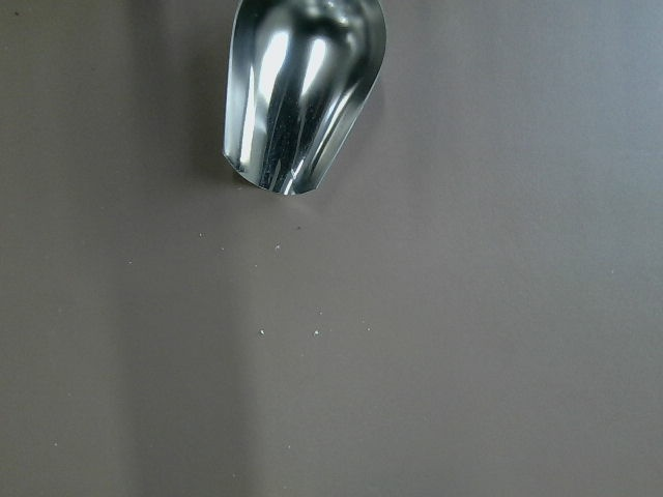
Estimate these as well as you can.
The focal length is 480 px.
- the metal scoop at (295,93) depth: 12.5 inches
- direct distance the metal scoop at (295,93)–the spot at pixel (340,447): 10.0 inches
- camera depth of the spot at pixel (404,370): 13.8 inches
- the spot at pixel (310,194) camera range: 13.5 inches
- 3D distance between the spot at pixel (633,208) and the spot at pixel (328,266): 8.9 inches
- the spot at pixel (404,370) → the spot at pixel (310,194) length: 5.7 inches
